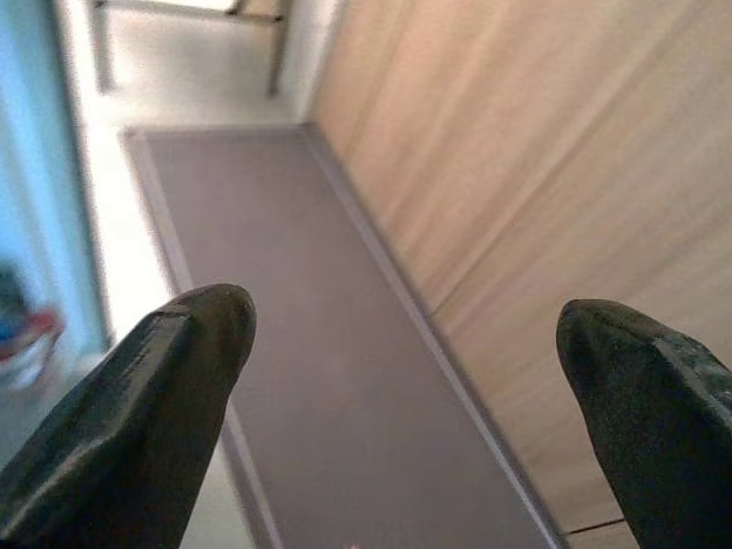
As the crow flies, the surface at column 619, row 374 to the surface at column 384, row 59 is 99 cm.
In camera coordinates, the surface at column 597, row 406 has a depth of 9 cm.
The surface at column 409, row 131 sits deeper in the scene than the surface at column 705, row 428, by 89 cm.
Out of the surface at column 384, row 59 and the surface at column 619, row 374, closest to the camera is the surface at column 619, row 374.
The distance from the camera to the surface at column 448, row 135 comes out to 88 cm.
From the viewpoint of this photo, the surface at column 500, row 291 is 86 cm away.
